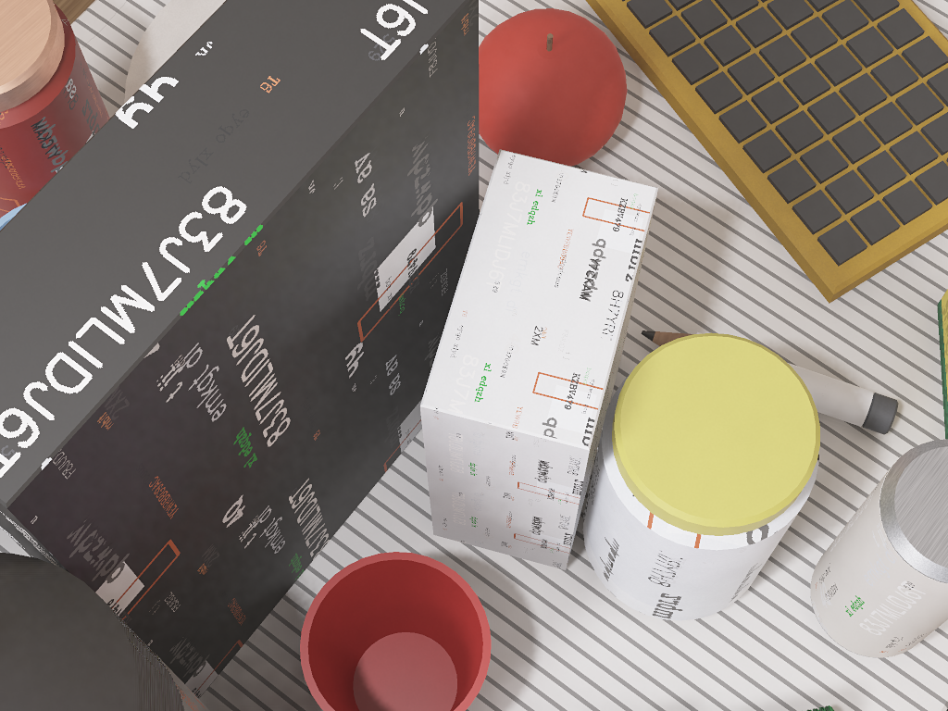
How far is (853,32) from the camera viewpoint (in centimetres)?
75.8

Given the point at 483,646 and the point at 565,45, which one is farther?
the point at 565,45

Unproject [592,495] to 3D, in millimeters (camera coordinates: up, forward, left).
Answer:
(-55, 617, -47)

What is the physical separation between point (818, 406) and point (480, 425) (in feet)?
0.71

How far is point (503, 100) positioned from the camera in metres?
0.69

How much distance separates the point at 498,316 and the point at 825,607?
0.677 feet

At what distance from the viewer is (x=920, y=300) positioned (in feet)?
2.36

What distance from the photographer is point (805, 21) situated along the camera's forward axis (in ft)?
2.50

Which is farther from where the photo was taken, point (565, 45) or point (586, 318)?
point (565, 45)

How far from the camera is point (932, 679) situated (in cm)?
65.5

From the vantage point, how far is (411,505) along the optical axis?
0.68 metres

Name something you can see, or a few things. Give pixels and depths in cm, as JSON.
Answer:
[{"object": "jar", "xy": [699, 474], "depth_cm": 54.3}, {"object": "box", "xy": [531, 355], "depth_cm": 53.6}]

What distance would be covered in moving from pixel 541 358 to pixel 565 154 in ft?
0.64

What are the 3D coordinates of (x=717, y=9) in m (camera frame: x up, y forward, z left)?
(0.168, 0.761, -0.118)

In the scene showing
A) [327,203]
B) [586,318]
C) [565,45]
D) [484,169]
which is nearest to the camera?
[327,203]

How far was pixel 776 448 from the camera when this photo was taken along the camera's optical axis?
0.55m

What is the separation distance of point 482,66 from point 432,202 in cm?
19.5

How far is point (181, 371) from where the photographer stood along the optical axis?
0.43 meters
